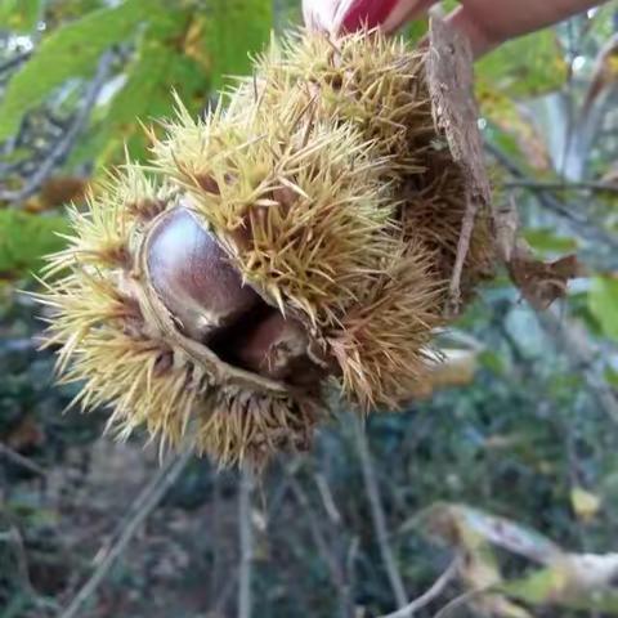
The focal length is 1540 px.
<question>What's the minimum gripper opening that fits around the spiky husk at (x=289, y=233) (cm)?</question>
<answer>6.9</answer>
